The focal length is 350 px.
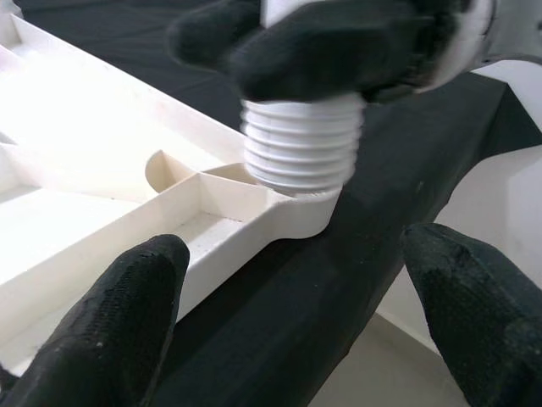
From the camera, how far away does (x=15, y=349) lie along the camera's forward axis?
0.153m

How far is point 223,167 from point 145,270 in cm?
17.7

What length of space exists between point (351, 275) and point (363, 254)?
2.1 cm

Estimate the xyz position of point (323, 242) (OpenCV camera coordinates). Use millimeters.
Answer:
(33, 28, 247)

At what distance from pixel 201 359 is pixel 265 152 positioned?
0.116m

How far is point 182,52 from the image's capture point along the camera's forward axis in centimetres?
13.3

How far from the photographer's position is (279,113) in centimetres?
12.5

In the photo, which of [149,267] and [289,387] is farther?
[289,387]

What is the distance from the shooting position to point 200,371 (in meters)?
0.175

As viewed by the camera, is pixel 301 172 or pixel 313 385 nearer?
pixel 301 172

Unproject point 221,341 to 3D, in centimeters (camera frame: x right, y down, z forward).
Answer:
(-3.0, 7.5, 18.7)

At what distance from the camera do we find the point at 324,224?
0.814 feet

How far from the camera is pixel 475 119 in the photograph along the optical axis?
1.385ft

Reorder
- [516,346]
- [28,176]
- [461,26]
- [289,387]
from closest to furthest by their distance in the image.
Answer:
[516,346], [461,26], [289,387], [28,176]

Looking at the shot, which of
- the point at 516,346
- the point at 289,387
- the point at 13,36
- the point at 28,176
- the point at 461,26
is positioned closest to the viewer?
the point at 516,346

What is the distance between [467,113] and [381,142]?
0.529 feet

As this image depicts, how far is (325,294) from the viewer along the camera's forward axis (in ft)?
0.713

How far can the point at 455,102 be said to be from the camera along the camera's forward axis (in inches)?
17.69

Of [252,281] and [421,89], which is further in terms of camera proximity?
[252,281]

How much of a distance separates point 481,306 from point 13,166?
0.971 feet

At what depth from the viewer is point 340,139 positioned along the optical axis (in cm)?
13.3

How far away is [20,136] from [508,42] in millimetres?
344

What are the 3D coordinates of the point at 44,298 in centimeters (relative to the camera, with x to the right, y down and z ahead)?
(-11.3, 4.6, 16.4)
